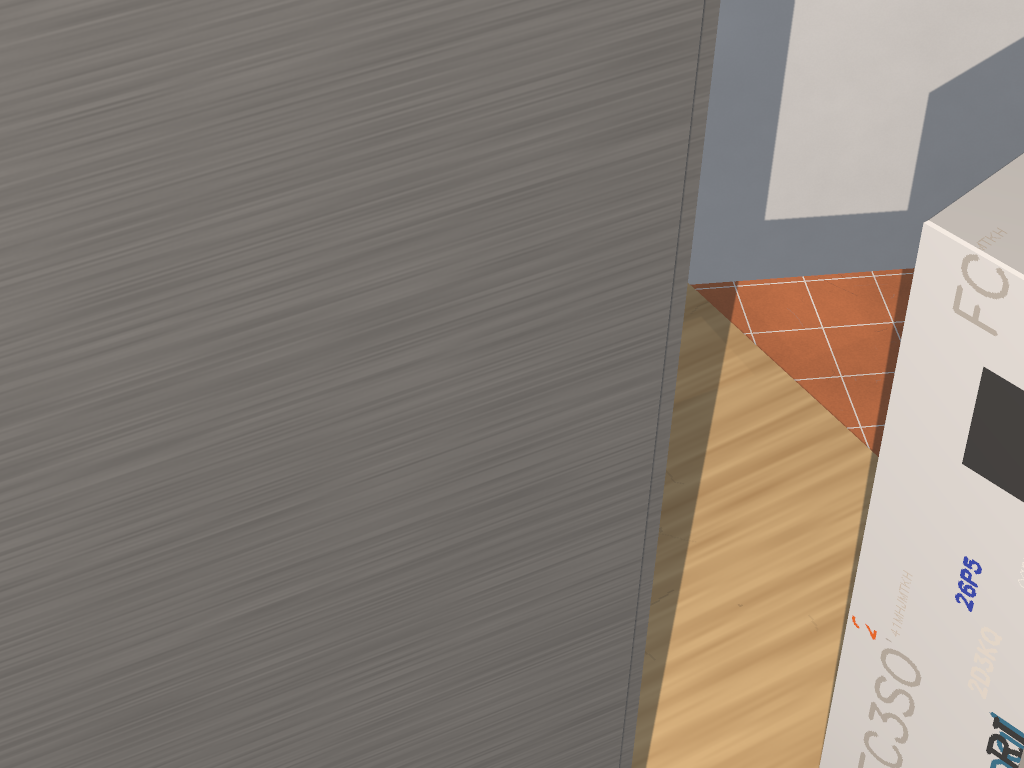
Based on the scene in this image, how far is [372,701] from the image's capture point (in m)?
0.59

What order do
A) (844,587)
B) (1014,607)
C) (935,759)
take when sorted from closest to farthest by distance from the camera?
(1014,607)
(935,759)
(844,587)

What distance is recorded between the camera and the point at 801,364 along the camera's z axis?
36.15 inches

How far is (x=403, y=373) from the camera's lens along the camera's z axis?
52.6 centimetres

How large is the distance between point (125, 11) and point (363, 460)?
13.1 centimetres

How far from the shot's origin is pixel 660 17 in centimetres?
50.0

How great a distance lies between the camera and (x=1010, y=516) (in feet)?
2.17

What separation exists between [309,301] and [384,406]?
3.8 cm

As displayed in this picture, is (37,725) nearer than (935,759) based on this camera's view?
Yes

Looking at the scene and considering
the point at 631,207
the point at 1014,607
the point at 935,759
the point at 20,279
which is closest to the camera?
the point at 20,279

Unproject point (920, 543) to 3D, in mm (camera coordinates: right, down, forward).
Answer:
(108, 42, 692)

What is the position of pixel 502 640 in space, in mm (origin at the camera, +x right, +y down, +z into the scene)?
(-2, 59, 599)

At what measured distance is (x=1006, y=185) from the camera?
646 millimetres

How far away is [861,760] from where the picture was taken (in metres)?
0.76

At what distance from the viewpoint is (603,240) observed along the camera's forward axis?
0.53m

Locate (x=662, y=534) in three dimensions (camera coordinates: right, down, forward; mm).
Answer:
(49, 49, 851)

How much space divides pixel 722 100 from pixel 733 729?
45.0cm

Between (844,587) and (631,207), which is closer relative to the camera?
(631,207)

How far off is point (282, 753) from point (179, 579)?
7.0 cm

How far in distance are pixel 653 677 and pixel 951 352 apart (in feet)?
0.64

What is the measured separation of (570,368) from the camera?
551mm

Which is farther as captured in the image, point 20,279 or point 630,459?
point 630,459

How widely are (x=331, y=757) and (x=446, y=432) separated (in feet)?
0.31
